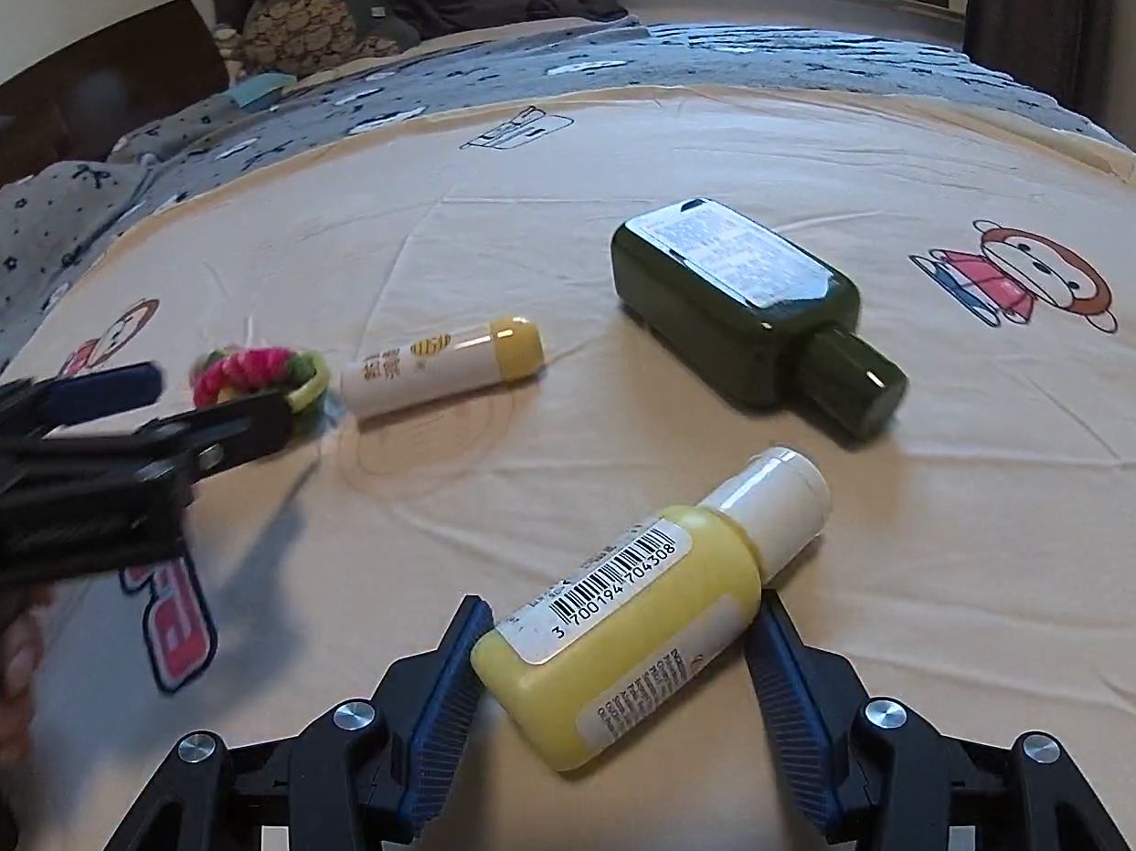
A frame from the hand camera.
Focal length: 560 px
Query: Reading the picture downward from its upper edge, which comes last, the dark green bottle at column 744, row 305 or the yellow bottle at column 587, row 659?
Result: the yellow bottle
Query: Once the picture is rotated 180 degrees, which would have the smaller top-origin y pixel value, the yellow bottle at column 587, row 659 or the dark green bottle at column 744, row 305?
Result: the yellow bottle
